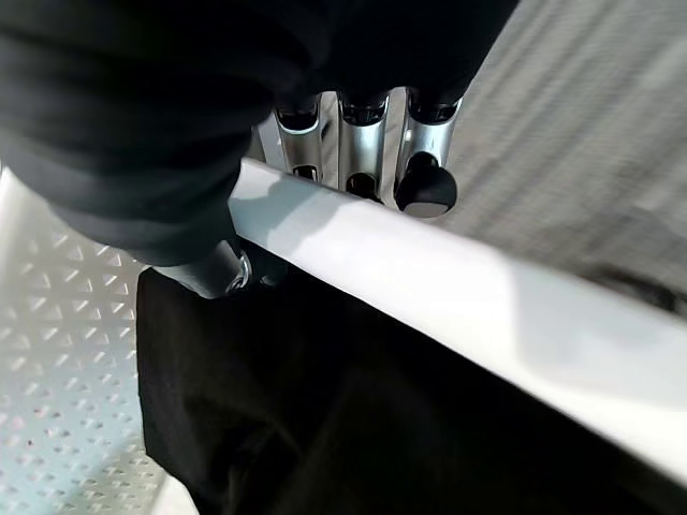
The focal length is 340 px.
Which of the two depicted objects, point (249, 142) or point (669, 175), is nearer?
point (249, 142)

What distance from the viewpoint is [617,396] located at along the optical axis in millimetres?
69

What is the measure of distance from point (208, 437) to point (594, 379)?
13.7 cm

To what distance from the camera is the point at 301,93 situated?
7.4cm

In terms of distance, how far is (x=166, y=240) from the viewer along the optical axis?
0.265 feet

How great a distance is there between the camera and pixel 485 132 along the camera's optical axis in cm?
63.1

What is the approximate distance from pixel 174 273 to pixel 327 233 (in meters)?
0.046

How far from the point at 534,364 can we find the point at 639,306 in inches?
0.95

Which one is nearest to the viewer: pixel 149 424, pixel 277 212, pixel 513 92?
pixel 277 212

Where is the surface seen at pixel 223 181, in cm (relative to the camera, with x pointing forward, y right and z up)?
(7.8, -2.4, 2.1)

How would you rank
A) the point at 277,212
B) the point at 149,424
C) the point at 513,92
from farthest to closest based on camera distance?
the point at 513,92 → the point at 149,424 → the point at 277,212

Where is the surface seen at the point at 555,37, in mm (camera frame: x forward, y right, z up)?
(554, 376, 387)

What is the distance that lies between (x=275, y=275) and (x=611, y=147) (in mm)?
624

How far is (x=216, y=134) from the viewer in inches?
2.55

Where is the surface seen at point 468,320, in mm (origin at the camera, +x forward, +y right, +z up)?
(79, 33, -11)

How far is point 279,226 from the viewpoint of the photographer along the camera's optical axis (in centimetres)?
10.5

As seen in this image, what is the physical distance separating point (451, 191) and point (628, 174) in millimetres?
566

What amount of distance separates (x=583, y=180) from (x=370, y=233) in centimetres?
61.2

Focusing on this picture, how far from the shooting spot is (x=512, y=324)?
7.5cm

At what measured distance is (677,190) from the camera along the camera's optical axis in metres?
0.465

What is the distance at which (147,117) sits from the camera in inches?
2.06

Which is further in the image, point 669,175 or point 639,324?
point 669,175
